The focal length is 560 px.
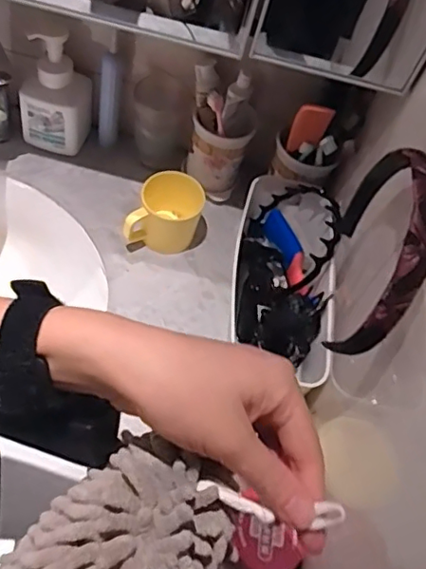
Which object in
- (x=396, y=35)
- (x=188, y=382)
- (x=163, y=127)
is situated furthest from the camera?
(x=163, y=127)

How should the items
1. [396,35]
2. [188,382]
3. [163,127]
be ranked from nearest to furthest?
[188,382] → [396,35] → [163,127]

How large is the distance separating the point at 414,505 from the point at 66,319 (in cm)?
47.9

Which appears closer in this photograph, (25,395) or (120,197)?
(25,395)

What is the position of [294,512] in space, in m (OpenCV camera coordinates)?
(0.036, 0.102, 0.289)

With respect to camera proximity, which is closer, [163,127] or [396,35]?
[396,35]

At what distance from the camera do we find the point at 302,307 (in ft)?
2.094

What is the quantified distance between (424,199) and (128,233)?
15.13 inches

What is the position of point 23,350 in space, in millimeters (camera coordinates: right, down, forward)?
(-92, 30, 273)

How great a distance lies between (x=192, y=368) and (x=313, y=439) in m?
0.074

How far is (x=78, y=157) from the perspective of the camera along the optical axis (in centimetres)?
77.3

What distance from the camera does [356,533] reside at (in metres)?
0.554

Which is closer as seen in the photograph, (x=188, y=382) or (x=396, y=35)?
(x=188, y=382)

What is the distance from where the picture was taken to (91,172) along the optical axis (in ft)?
2.488

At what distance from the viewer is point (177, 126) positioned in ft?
2.408

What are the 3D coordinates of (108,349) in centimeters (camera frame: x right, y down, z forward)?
(-5.0, 2.8, 26.8)

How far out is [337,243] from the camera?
63.3 cm

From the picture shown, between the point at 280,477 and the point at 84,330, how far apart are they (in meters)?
0.114

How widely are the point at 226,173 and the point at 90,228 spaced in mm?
196

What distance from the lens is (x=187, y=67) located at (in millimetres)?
741

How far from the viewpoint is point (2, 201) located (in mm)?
809

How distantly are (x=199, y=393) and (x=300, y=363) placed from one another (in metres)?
0.407

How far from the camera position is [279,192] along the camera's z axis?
72.4cm
